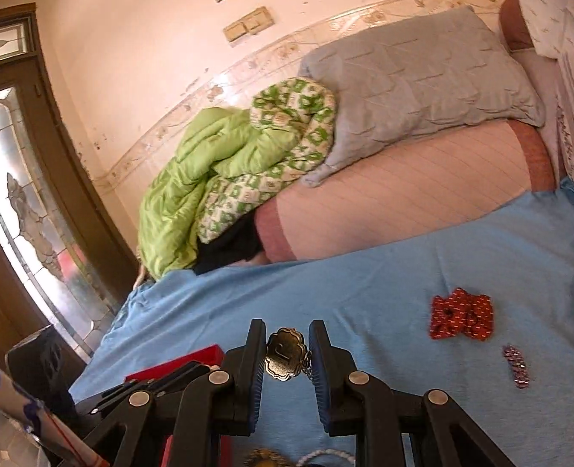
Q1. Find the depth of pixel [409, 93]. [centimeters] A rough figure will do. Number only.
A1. 48

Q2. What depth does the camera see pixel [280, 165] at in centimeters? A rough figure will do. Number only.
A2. 63

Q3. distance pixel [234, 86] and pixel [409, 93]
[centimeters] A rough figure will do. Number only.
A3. 59

